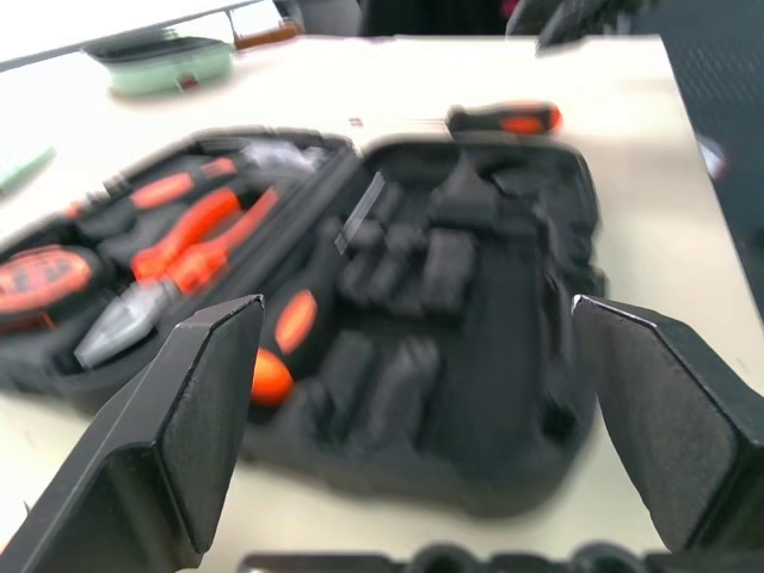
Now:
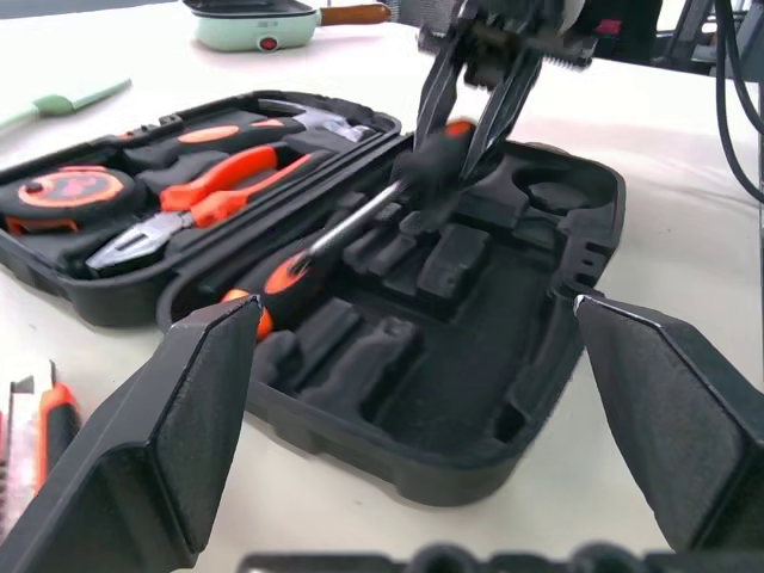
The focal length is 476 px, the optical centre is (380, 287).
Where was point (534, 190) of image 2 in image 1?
[499, 181]
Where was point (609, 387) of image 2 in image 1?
on the gripper
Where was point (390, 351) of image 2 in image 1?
[421, 374]
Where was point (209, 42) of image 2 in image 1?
[124, 88]
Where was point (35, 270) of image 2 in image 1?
[18, 378]
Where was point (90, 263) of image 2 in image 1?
[79, 355]
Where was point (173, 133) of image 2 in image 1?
[122, 194]
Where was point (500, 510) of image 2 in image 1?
[568, 506]
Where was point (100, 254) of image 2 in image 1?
[89, 344]
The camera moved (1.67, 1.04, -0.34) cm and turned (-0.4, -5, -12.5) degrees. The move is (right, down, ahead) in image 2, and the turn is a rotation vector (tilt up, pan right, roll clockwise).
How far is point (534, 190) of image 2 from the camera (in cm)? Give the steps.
In image 1: (499, 181)
Lens distortion: small
Corrected for the turn = (499, 181) rotated by (0.4, 5, 12.5) degrees = (565, 208)
Shift in x = 565 - 534 = 31 px
Pixels from centre = 565 - 380 = 185 px
Depth = (focal length * move right - pixels from centre * move ahead) / shift = (476 * 1.67 - 185 * (-0.34)) / 31 = (794.92 - (-62.9)) / 31 = 857.82 / 31 = 27.7 cm
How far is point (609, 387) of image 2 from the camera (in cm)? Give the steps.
In image 1: it moves with the camera, so can't triangulate
Depth by eye ≈ 8.8 cm
